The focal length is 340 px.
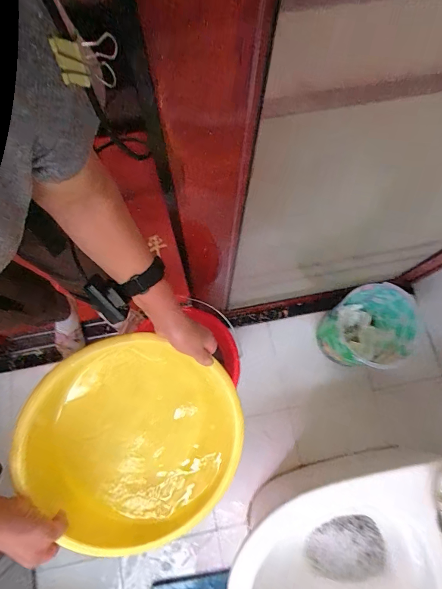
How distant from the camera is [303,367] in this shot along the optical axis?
1160 mm

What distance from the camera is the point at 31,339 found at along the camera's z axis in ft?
3.69

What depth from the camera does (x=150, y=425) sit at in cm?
61.4

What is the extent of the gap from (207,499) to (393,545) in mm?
498

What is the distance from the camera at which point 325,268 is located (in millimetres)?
892

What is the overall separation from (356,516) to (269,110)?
951 mm

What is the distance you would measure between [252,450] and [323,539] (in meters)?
0.32

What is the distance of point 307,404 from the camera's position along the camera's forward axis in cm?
112.5

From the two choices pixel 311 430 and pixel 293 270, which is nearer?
pixel 293 270

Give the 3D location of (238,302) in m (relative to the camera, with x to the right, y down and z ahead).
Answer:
(0.058, 0.026, 1.110)

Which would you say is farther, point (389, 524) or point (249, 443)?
point (249, 443)

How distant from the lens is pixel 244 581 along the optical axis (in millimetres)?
700

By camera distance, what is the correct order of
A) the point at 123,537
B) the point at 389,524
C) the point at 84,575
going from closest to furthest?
the point at 123,537
the point at 389,524
the point at 84,575

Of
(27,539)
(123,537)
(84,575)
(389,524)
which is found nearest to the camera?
(27,539)

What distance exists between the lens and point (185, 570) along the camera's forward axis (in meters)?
1.01

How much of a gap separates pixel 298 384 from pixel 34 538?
0.87 m

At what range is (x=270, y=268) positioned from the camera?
78.3 centimetres

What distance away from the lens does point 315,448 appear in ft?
3.54

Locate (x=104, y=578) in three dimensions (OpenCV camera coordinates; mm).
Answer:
(-346, 845, 1010)

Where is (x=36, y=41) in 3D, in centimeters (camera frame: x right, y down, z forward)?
(-10.0, -13.7, 18.4)

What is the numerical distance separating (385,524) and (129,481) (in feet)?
2.06

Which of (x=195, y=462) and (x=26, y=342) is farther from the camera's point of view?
(x=26, y=342)

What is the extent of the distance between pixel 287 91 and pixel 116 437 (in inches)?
23.10
